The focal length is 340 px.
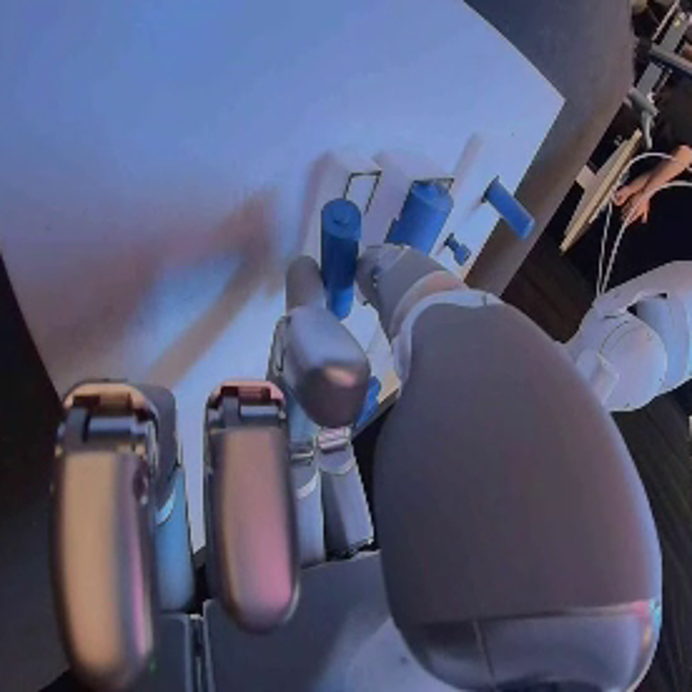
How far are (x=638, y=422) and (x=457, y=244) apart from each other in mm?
2022

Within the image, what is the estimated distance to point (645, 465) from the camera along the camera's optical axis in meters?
1.310

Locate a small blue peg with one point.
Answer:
[339,244]

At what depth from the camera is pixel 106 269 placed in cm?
9.0

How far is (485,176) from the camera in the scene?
0.236m

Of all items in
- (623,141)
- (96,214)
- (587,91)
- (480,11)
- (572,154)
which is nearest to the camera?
(96,214)

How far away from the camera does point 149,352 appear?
0.124m

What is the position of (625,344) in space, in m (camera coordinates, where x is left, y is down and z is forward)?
(-0.292, -0.003, 0.278)

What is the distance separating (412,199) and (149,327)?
0.121 meters

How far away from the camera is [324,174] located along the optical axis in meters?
0.135

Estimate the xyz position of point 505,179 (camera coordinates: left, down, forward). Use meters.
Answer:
(-0.143, -0.123, 0.271)

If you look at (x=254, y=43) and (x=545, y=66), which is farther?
(x=545, y=66)

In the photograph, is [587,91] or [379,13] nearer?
[379,13]

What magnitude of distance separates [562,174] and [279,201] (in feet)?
1.714

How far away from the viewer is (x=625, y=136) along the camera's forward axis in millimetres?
1067

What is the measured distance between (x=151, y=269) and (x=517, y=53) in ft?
0.741

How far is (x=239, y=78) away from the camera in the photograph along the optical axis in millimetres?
87

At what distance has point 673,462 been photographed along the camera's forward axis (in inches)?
56.91
